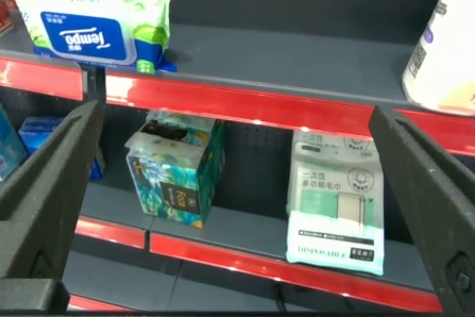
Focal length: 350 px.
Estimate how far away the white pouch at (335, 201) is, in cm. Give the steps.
Physical span ≈ 16.7 cm
Endpoints: (288, 198), (383, 206)
Apparent span = √((383 - 288)² + (206 - 198)²) = 95 px
Distance = focal length · physical span / apparent span = 350 · 16.7 / 95 = 61.5 cm
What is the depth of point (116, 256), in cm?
95.7
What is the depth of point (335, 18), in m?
0.51
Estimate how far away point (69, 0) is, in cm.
35.1
